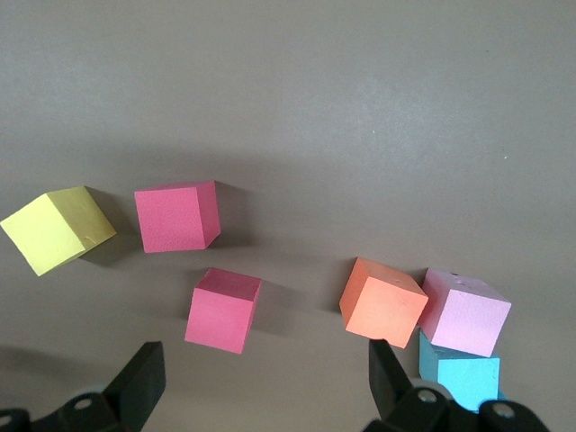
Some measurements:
The TCP, moving up or down in the tool frame to center on the pink cube at pixel (178, 220), needs to go 3.9 cm up.
For alignment with the pink cube at pixel (178, 220), the direction of travel is left.
Measured at the fingertips, my distance to the yellow cube at pixel (63, 224) is 27.0 cm.
In the pointing direction, the distance still to close between the jaws and the pink cube at pixel (178, 220) is 16.5 cm.
